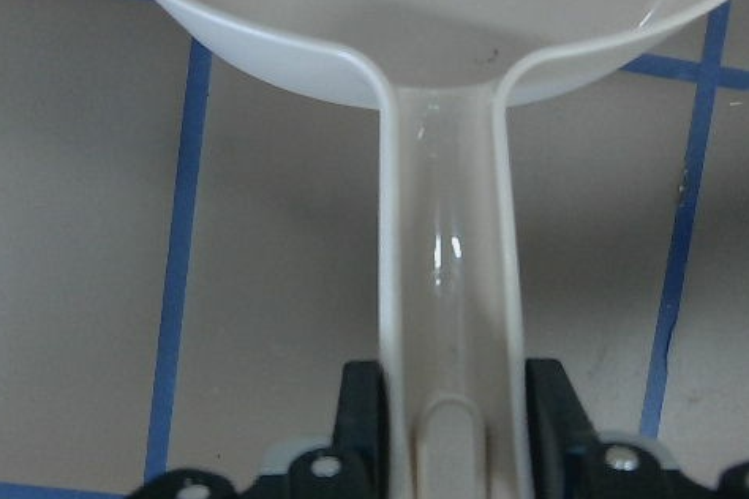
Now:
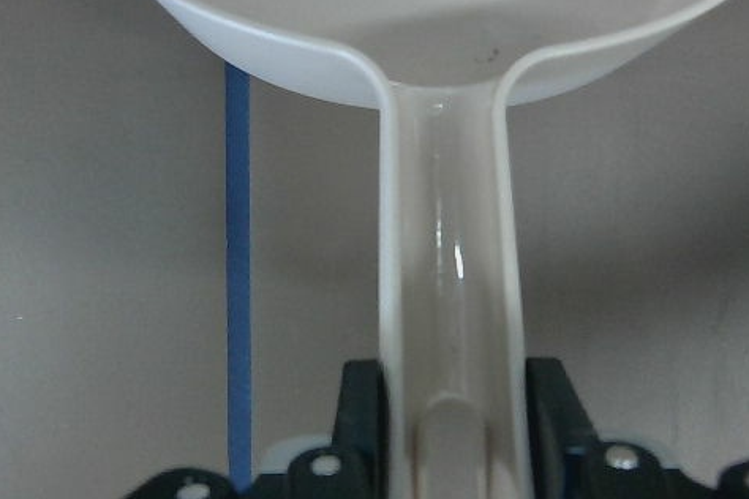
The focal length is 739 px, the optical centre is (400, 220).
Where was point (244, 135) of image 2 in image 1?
[195, 156]
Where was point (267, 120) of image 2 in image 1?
[218, 146]
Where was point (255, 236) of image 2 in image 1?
[195, 247]
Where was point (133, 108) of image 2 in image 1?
[97, 119]
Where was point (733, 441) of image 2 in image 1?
hidden
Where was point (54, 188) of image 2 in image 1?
[15, 183]
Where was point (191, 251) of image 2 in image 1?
[135, 254]
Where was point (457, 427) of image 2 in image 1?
moved
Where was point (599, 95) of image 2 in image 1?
[515, 160]
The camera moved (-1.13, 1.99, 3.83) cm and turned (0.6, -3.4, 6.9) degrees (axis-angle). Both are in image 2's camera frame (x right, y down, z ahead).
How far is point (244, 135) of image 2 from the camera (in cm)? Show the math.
Same point in image 1: (195, 156)
Lens distortion: small
With the camera's turn undone = (195, 156) rotated by (-0.6, 3.4, -6.9) degrees = (236, 187)
Shift in y = 187 − 135 = 52 px
Pixels from centre = 187 − 220 = -33 px
Depth = (focal length × move down − pixels from centre × move ahead) ÷ shift = (739 × 1.99 − (-33) × 3.83) ÷ 52 = (1470.61 − (-126.39)) ÷ 52 = 1597 ÷ 52 = 30.7 cm
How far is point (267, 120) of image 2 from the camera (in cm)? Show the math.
Same point in image 1: (218, 146)
Lens distortion: small
With the camera's turn undone = (218, 146) rotated by (-0.6, 3.4, -6.9) degrees = (257, 174)
Shift in y = 174 − 120 = 54 px
Pixels from centre = 174 − 220 = -46 px
Depth = (focal length × move down − pixels from centre × move ahead) ÷ shift = (739 × 1.99 − (-46) × 3.83) ÷ 54 = (1470.61 − (-176.18)) ÷ 54 = 1646.79 ÷ 54 = 30.5 cm
